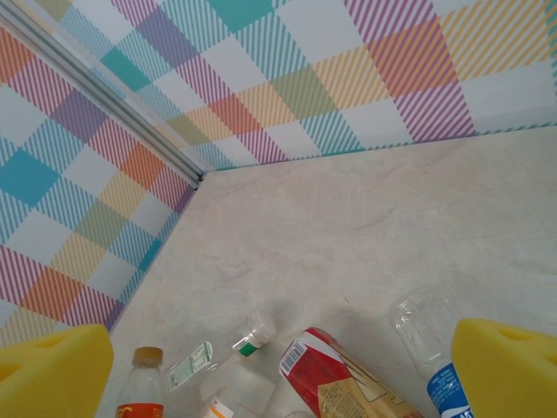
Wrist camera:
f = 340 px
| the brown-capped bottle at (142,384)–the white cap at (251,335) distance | 16.6 cm |
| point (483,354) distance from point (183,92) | 68.7 cm |
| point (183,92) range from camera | 67.1 cm |
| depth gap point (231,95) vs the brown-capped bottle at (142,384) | 16.5 cm |
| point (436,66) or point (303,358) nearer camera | Point (303,358) |
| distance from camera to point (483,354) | 8.0 cm |
